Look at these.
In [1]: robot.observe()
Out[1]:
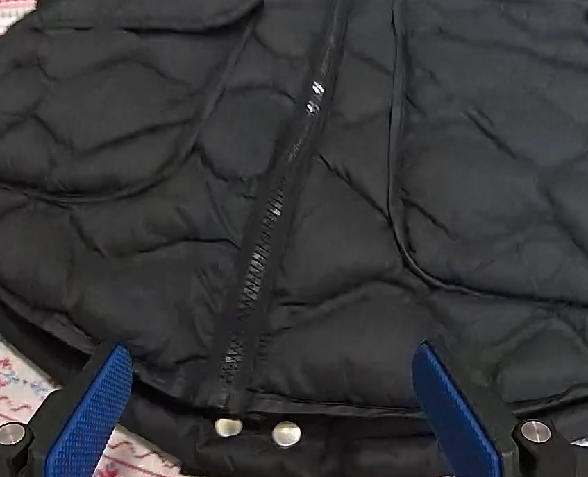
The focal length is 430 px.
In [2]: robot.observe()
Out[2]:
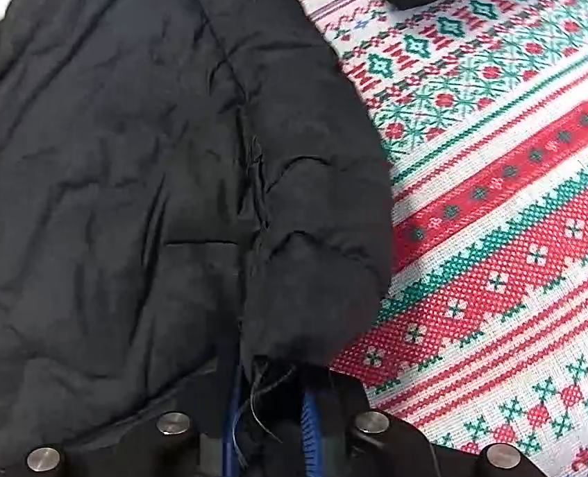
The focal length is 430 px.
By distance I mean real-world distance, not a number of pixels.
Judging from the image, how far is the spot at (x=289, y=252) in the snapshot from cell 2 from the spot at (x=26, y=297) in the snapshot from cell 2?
It's about 153 millimetres.
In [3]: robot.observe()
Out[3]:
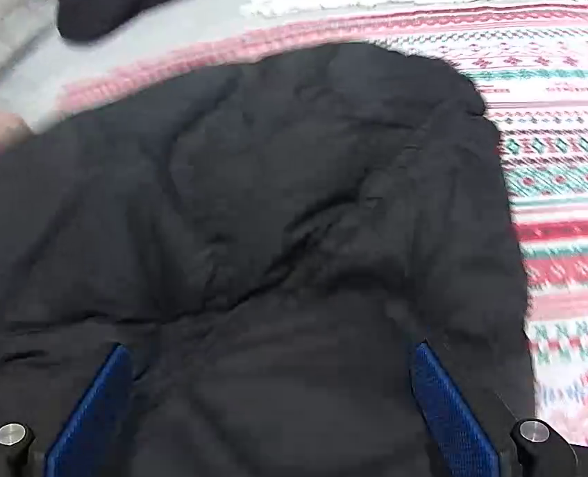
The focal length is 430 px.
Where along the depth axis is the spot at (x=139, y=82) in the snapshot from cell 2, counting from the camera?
I'd estimate 198 millimetres.
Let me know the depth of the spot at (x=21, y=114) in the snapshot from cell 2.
Estimated at 245 millimetres.
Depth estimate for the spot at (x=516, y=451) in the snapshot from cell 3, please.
Roughly 65 millimetres from the viewpoint.
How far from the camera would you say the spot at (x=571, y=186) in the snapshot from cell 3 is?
About 220 millimetres.
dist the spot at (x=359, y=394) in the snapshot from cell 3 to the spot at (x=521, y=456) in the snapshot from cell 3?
~63 millimetres
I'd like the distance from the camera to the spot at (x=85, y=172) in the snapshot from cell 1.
174 millimetres or so.
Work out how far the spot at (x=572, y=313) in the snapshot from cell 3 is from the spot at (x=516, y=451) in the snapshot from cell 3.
About 150 millimetres.
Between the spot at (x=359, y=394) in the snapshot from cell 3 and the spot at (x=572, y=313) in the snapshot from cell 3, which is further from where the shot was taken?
The spot at (x=572, y=313) in the snapshot from cell 3 is the farther one.
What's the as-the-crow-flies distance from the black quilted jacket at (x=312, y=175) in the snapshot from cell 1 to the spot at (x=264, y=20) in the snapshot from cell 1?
135 millimetres or so.
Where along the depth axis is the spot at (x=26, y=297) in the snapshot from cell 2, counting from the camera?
Estimated at 184 millimetres.
